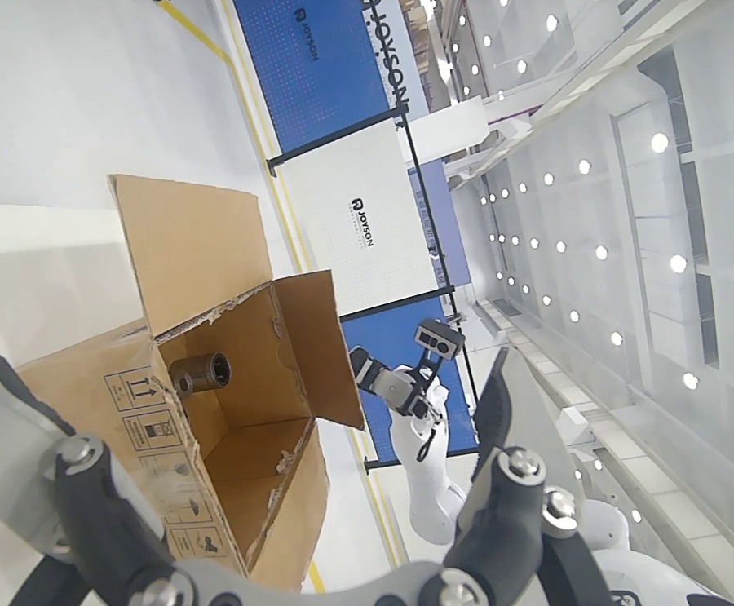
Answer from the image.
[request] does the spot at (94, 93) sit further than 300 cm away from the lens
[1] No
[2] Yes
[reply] [1] No
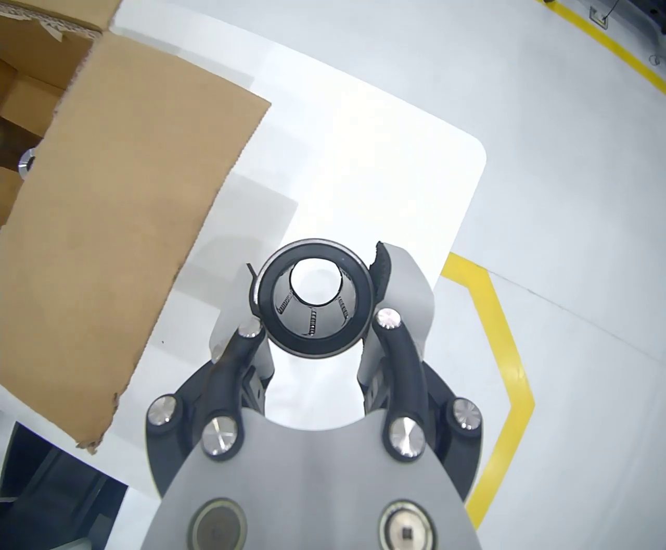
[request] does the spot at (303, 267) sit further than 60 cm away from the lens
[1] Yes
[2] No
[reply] [2] No
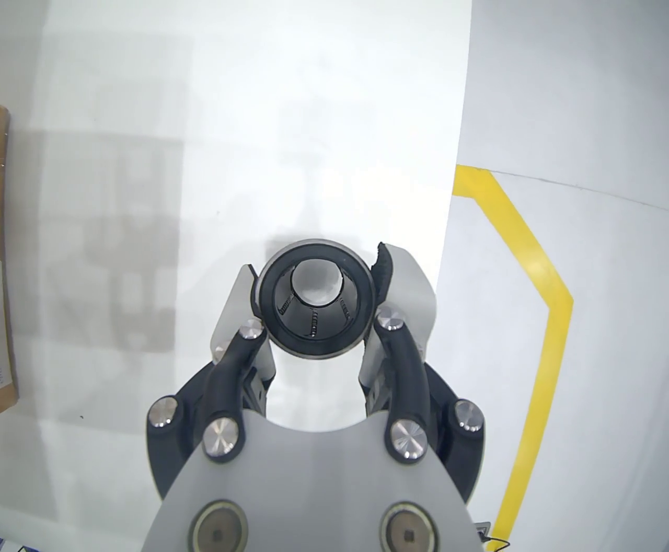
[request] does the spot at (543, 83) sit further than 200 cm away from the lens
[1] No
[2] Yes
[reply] [1] No
